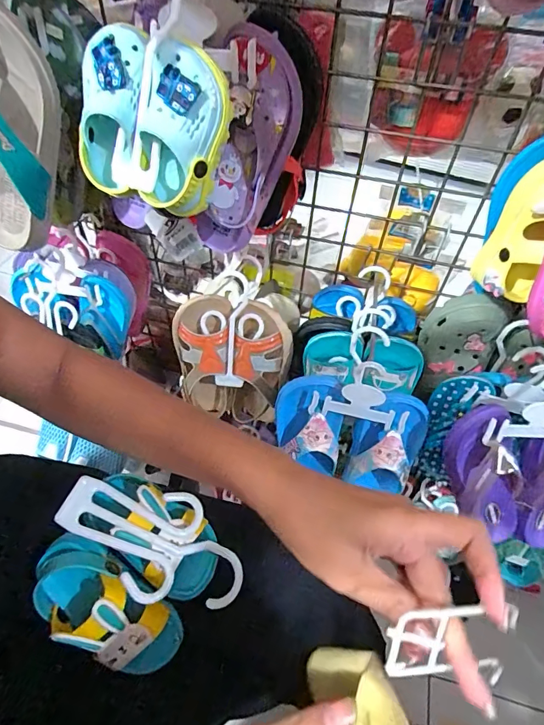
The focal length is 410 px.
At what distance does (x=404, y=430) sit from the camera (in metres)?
0.504

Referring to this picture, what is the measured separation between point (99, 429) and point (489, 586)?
0.893 ft

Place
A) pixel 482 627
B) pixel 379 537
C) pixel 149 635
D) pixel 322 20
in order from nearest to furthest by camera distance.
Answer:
pixel 379 537 < pixel 149 635 < pixel 322 20 < pixel 482 627

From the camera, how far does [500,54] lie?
0.428 meters

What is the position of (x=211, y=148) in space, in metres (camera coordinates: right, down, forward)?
(-0.048, -0.173, 0.334)

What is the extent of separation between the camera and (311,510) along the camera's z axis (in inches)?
9.29

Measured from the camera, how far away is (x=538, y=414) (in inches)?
17.48

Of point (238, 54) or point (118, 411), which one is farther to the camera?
point (238, 54)

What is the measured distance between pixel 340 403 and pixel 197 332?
0.738 ft

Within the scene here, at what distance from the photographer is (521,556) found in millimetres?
725

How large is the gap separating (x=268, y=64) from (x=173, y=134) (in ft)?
0.383

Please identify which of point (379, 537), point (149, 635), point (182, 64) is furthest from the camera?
point (149, 635)

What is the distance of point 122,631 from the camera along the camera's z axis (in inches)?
12.90

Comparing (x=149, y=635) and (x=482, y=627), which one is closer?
(x=149, y=635)

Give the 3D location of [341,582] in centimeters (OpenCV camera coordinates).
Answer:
(3.7, 11.8, 22.2)

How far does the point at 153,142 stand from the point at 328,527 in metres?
0.309

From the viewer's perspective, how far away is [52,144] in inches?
15.64

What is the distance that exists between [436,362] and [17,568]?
1.758 ft

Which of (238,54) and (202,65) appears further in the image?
(238,54)

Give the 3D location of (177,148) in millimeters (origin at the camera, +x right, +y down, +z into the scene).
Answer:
(-73, -167, 323)

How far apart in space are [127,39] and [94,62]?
33 mm

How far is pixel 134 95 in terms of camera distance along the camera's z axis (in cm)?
32.0

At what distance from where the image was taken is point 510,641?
0.944m
